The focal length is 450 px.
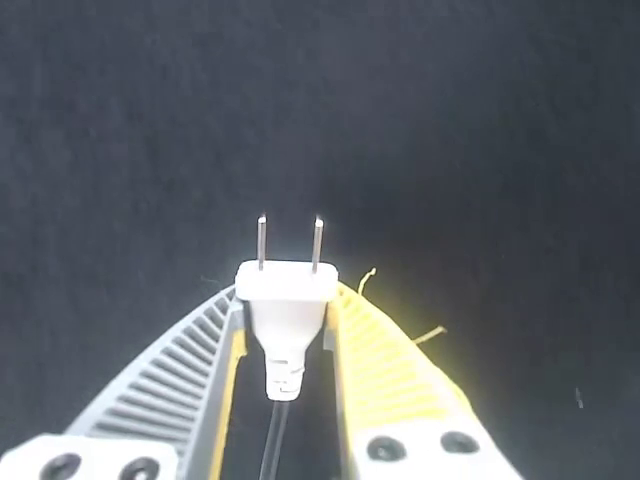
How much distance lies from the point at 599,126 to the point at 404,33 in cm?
6.1

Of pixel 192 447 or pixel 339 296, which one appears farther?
pixel 339 296

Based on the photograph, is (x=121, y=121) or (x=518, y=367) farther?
(x=518, y=367)

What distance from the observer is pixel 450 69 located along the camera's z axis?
11.8 centimetres

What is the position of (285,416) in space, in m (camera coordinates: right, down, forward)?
(-0.008, 0.067, 0.166)

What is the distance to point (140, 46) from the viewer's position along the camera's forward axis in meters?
0.113

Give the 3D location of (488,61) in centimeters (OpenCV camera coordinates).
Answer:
(4.7, -4.4, 11.8)

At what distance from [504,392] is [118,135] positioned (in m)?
0.153

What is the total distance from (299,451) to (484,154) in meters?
0.126

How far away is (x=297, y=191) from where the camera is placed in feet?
0.429

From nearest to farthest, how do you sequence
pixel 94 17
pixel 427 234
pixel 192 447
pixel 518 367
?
pixel 192 447
pixel 94 17
pixel 427 234
pixel 518 367

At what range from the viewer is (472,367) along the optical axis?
0.524 ft

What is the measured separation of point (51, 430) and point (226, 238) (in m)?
0.103

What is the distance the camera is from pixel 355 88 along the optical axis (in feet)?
0.391

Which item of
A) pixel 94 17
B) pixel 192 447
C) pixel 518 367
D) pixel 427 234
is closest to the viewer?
pixel 192 447

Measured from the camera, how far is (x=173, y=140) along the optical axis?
0.404 ft

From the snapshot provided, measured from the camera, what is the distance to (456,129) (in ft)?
0.409

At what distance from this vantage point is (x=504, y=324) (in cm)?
15.2

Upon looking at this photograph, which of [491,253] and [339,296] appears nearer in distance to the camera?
[339,296]

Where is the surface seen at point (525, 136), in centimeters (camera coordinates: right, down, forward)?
(6.0, -2.7, 12.7)

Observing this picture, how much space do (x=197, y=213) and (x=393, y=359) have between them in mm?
69

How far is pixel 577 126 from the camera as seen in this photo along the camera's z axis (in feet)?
0.413

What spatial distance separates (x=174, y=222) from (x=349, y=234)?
5.2cm
